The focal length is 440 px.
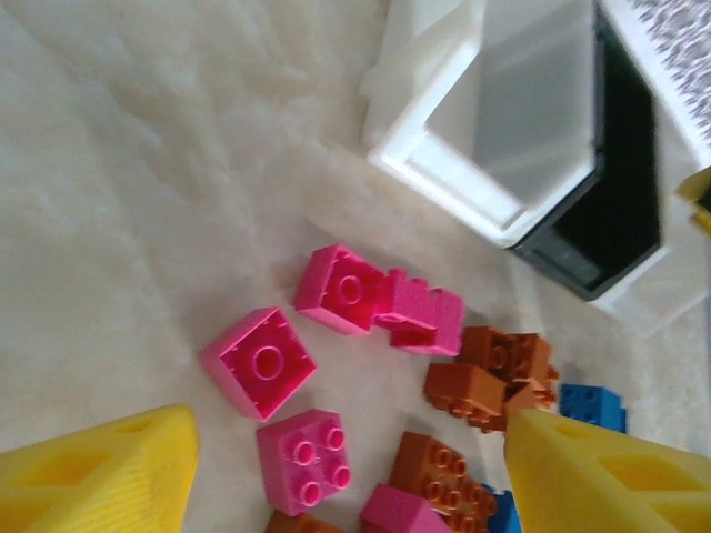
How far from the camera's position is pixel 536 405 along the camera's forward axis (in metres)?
0.270

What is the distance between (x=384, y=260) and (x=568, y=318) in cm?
22.4

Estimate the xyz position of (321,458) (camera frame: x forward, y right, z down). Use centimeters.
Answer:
(18.1, -1.1, 7.8)

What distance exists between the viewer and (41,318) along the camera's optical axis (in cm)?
14.2

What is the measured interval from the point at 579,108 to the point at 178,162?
23.2 centimetres

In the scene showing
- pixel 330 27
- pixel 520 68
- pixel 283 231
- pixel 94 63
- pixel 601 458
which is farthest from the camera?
pixel 520 68

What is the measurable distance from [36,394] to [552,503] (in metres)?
0.150

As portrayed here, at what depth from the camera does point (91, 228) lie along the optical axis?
0.155 meters

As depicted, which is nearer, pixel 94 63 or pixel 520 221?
pixel 94 63

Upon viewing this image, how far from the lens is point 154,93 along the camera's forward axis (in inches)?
6.92

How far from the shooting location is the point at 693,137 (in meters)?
0.686

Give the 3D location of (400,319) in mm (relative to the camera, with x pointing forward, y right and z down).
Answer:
(224, 27, 25)

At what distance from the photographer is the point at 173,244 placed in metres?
0.173

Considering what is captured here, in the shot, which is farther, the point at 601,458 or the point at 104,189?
the point at 104,189

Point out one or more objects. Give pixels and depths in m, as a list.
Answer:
- pink studded brick (302,458): 0.173 m

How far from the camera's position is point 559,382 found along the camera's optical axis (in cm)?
35.6

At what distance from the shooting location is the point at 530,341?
0.924ft

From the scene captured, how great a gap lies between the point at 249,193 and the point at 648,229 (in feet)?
0.977
